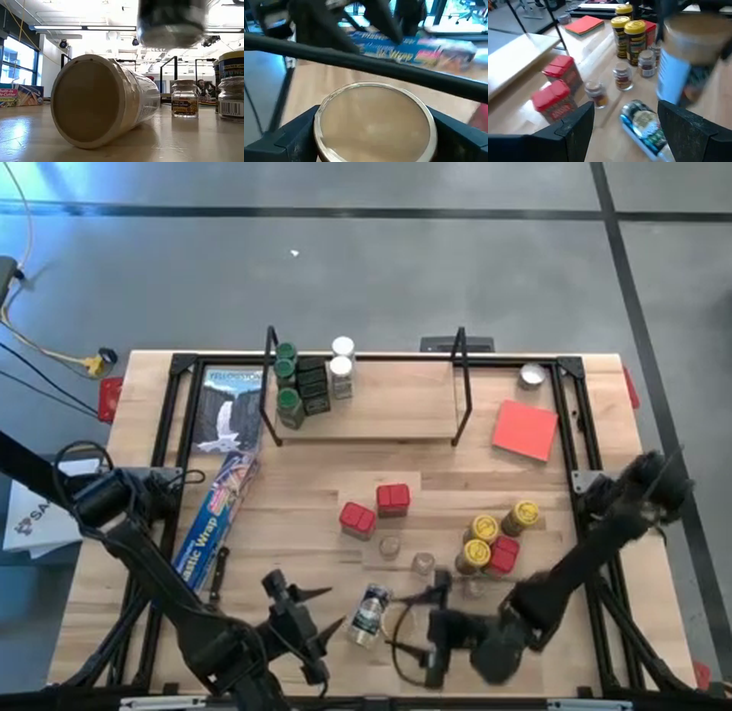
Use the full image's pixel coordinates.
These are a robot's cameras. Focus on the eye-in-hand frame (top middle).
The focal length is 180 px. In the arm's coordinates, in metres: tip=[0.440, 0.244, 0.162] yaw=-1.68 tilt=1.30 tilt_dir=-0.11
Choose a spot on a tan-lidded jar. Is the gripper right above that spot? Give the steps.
Tan-lidded jar: pixel (373, 127)
Going straight down, the gripper lands at: (370, 112)
Error right in the image ~ -0.002 m
Error up in the image ~ -0.022 m
Image right, in the arm's axes = (cos(yaw), sin(yaw)) = (cos(-1.68), sin(-1.68)) = (-0.109, -0.994)
Image up, in the arm's axes = (-sin(yaw), cos(yaw)) = (0.994, -0.109)
Move = error right * image right + error up * image up = -0.002 * (-0.109, -0.994) + (-0.022) * (0.994, -0.109) = (-0.022, 0.004) m
New position = tip + move = (0.440, 0.244) + (-0.022, 0.004) = (0.418, 0.248) m
Distance to move = sqrt((-0.022)**2 + 0.004**2) = 0.022 m
Lined up (within 0.02 m)? 0.022 >= 0.02, so no
